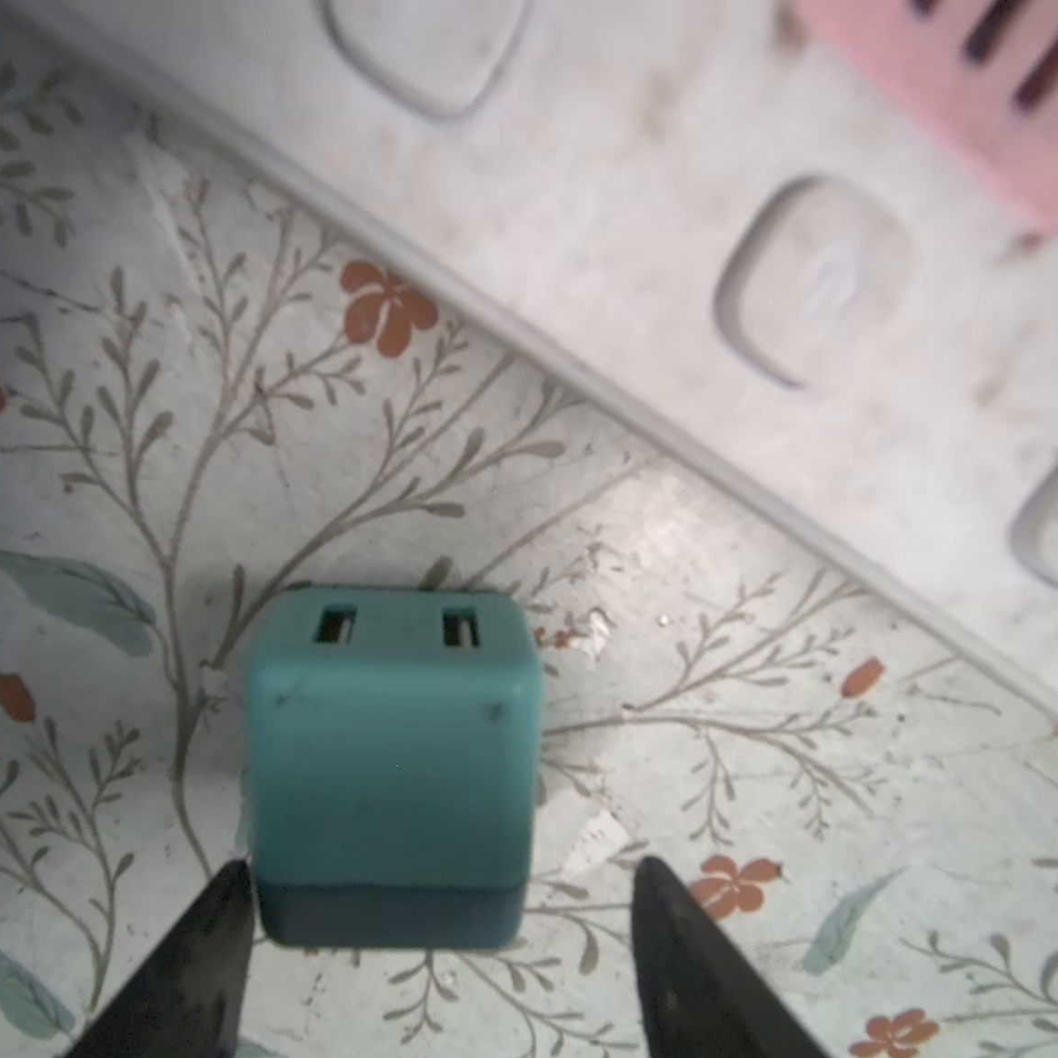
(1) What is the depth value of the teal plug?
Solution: Maybe 7.8 cm.
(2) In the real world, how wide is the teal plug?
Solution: The teal plug: about 3.8 cm.
